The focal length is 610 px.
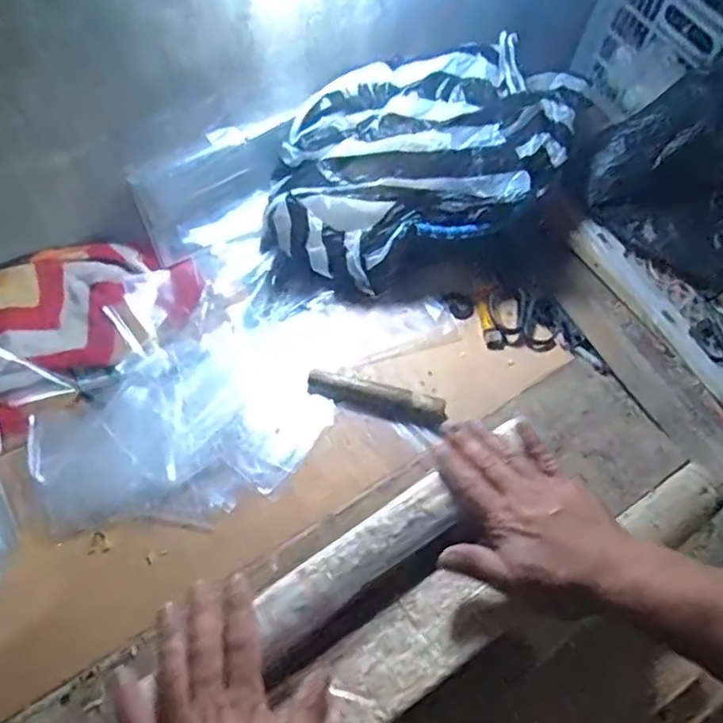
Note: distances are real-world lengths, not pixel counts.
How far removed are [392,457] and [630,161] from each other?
425 mm

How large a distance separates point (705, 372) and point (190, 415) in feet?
1.788

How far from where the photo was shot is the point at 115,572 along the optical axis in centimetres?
54.7

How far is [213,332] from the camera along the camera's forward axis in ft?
2.246

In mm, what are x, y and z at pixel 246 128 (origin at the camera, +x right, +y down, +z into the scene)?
(-127, -258, 680)

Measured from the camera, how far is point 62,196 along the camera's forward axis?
24.59 inches

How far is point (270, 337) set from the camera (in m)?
0.688

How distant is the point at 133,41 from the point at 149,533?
0.449m

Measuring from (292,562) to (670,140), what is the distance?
0.589m

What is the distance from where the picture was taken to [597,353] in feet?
2.352

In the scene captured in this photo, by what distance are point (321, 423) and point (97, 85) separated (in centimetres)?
38.6

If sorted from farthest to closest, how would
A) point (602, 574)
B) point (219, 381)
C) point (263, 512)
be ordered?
point (219, 381)
point (263, 512)
point (602, 574)

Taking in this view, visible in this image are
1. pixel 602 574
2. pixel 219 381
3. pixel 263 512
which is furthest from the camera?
pixel 219 381

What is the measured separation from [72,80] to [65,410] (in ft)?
1.030

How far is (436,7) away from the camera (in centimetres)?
71.5

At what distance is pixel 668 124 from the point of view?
0.663 m

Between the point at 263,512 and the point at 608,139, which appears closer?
the point at 263,512

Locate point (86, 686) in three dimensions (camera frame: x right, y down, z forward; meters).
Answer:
(-0.209, 0.247, 0.466)

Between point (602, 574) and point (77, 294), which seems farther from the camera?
point (77, 294)

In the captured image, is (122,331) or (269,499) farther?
(122,331)

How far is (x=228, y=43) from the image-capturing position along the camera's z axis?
1.965ft

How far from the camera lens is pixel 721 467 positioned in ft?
2.070

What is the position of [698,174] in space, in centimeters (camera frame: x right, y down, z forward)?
(37.3, -20.6, 67.7)
